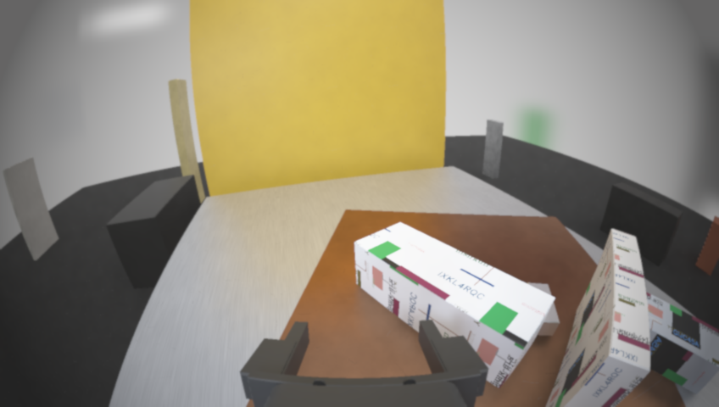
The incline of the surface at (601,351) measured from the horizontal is 90°.
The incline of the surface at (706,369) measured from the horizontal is 90°.
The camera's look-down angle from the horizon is 23°.
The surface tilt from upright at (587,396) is 0°.
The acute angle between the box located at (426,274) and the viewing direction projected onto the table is 37°.
